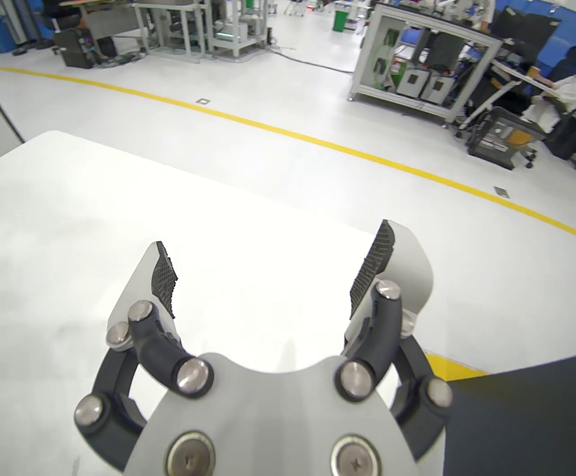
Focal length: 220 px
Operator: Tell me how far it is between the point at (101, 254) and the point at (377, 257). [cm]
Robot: That's roughly 45 cm.
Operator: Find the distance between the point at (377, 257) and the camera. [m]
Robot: 0.10 m or so.
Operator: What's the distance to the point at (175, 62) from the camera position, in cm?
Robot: About 293 cm.
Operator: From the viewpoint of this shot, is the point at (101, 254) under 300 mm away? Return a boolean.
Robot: False
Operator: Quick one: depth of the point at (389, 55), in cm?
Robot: 213 cm or so.
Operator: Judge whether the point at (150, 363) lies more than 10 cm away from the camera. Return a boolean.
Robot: False
